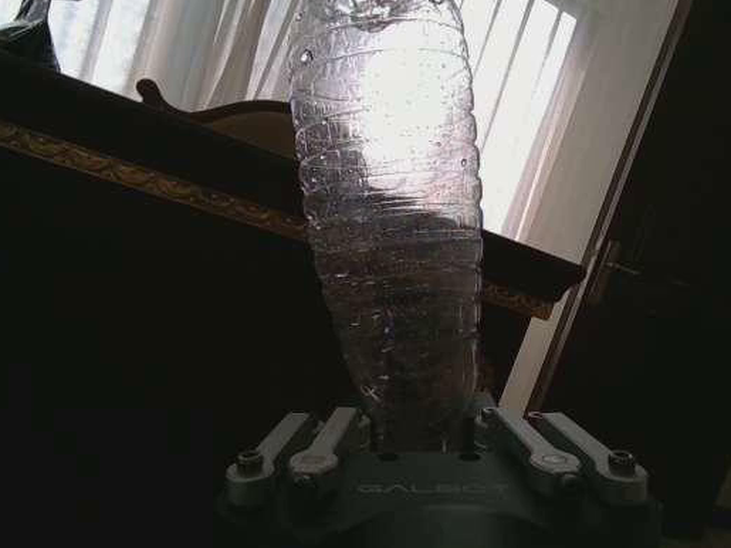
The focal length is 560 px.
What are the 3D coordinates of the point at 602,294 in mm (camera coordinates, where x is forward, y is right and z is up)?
(1678, 732, -64)

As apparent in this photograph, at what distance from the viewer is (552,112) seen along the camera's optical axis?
2248 mm

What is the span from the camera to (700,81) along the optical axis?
1592 mm

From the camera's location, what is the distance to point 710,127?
1.618 m

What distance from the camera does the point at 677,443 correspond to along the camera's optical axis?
182.8 centimetres

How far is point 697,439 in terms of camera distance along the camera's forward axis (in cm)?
182.9

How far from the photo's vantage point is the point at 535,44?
2222mm

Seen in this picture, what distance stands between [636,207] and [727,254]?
363 mm

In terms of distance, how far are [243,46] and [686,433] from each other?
6.543 feet

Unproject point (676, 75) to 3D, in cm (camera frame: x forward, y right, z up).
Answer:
(158.9, 91.8, 58.5)

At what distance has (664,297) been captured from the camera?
170.6 cm

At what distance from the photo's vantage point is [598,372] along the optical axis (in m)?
1.745

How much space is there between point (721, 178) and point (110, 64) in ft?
6.430

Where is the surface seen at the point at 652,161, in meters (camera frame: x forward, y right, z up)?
(1.622, 0.861, 0.339)

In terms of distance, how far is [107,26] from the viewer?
5.859ft
